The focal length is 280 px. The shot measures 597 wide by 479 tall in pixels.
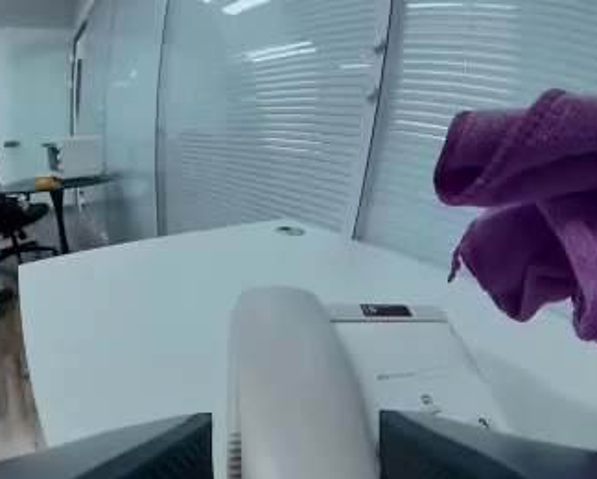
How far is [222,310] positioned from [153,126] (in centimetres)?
131.5

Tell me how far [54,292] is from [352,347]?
34.5 centimetres

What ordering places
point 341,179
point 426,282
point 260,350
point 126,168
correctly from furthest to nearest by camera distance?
1. point 126,168
2. point 341,179
3. point 426,282
4. point 260,350

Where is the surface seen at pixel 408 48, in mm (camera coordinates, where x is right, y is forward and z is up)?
(227, 522, 408)

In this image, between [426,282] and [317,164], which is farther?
[317,164]

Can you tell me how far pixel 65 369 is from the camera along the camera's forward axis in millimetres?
167

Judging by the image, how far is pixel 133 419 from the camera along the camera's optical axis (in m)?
0.142

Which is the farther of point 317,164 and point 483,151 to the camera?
point 317,164

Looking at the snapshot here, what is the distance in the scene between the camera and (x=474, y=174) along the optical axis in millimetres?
88

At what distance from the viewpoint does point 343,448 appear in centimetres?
8.2

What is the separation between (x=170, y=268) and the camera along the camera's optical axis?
37.4 centimetres

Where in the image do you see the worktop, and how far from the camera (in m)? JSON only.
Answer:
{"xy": [126, 325], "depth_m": 0.237}

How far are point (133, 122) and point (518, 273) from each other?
5.961 feet

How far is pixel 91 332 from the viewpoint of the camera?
216 mm

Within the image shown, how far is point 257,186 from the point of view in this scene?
85.2cm

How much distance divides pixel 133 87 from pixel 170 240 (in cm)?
143.7

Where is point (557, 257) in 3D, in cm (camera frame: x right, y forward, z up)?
(11.1, 9.5, -0.4)

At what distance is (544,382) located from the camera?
21.7 centimetres
